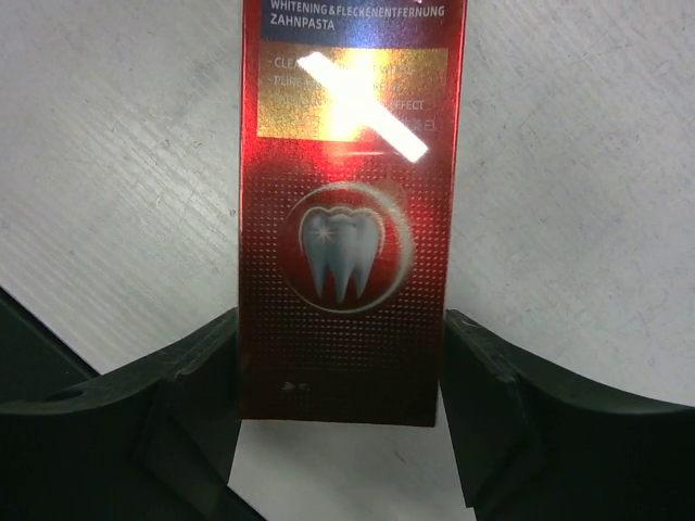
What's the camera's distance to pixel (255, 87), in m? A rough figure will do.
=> 0.11
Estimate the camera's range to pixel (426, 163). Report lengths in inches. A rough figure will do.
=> 4
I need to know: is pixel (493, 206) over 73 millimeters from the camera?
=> yep
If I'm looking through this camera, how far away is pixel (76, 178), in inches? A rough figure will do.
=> 6
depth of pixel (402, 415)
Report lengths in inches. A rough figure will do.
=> 4
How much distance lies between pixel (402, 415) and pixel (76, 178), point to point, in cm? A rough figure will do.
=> 13
